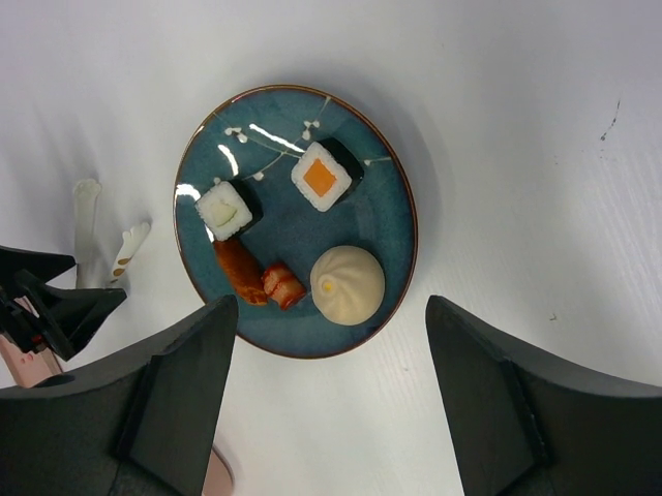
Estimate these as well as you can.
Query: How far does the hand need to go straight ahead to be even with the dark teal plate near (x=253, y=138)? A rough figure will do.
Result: 20 centimeters
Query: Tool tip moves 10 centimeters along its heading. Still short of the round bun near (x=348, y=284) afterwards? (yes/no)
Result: no
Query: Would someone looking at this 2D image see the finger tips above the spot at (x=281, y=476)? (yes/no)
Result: yes
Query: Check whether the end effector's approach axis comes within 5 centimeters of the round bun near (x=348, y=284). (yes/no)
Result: no
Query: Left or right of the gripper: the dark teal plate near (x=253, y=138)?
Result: left
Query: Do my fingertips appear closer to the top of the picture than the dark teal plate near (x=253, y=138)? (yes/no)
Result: no
